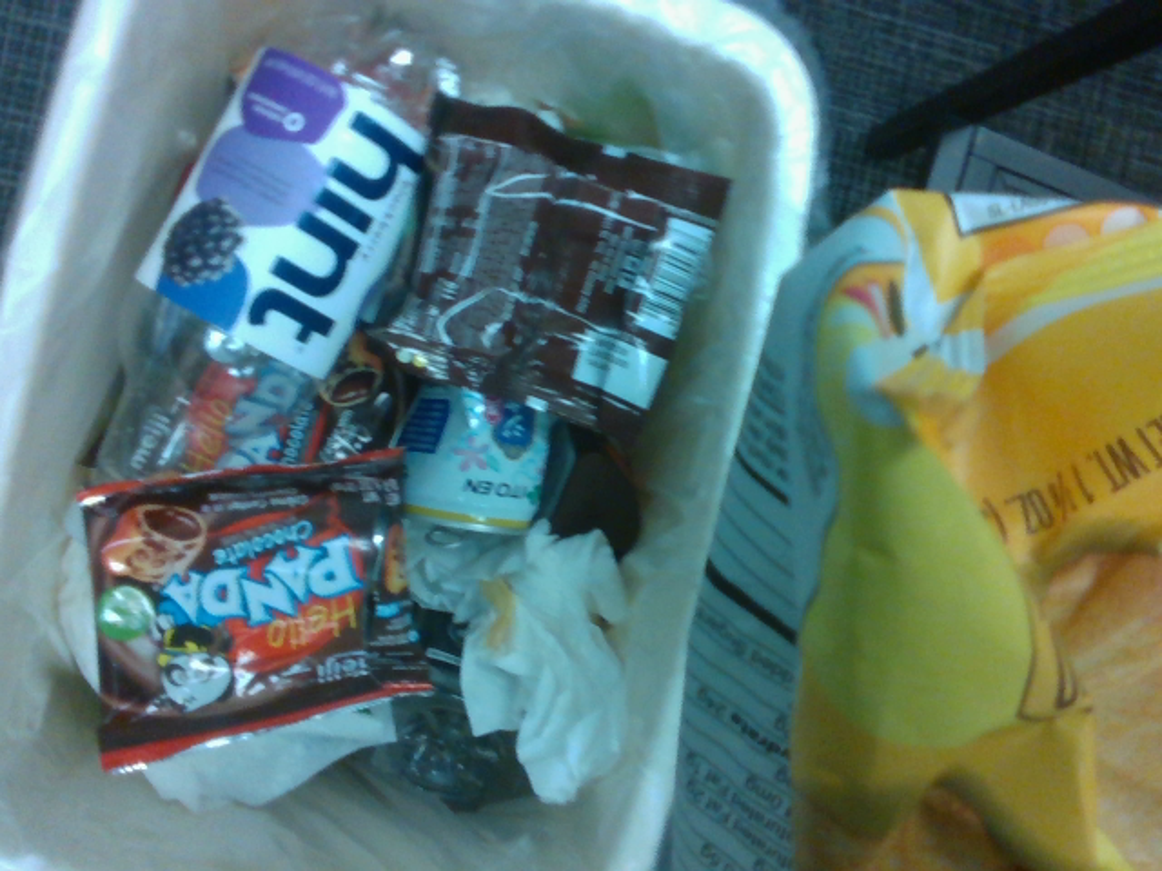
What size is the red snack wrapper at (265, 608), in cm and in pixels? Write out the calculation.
True size ≈ 9.1 cm
Endpoints: (99, 629), (405, 591)
Size in the image = sqrt((405 - 99)^2 + (629 - 591)^2) = 308 px
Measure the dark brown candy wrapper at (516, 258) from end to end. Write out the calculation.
True size ≈ 8.8 cm
Endpoints: (424, 227), (682, 314)
Size in the image = sqrt((682 - 424)^2 + (314 - 227)^2) = 272 px
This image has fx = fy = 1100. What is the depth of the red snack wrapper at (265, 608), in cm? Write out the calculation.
Depth = focal length * true size / size in the image = 1100 * 9.1 / 308 = 32.5 cm
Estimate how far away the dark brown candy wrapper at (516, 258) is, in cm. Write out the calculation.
Depth = focal length * true size / size in the image = 1100 * 8.8 / 272 = 35.6 cm
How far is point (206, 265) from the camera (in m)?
0.32
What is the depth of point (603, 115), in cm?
36.2
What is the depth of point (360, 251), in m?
0.34
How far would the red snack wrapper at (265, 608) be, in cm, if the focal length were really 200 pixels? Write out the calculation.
Depth = focal length * true size / size in the image = 200 * 9.1 / 308 = 5.9 cm
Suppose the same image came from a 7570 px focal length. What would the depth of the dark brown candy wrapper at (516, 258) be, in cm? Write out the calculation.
Depth = focal length * true size / size in the image = 7570 * 8.8 / 272 = 244.9 cm
